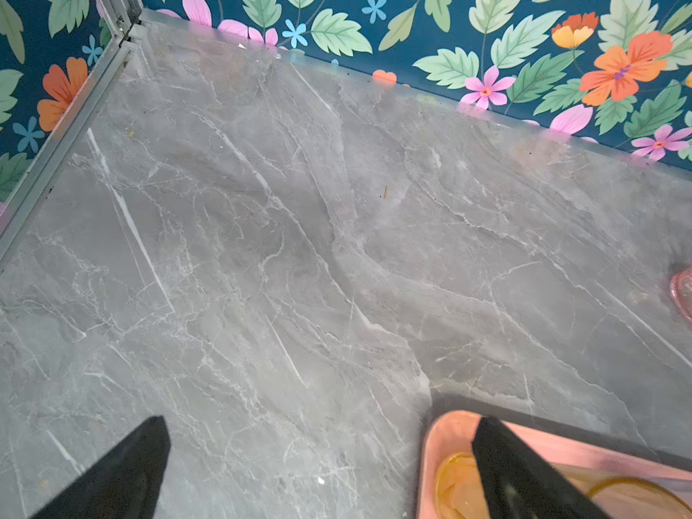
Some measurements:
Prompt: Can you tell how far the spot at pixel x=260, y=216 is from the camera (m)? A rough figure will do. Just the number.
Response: 0.31

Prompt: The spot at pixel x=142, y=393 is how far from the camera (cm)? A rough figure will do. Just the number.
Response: 24

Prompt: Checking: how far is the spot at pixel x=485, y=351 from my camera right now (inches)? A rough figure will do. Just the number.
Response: 12

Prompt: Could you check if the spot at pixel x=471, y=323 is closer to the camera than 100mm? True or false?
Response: false

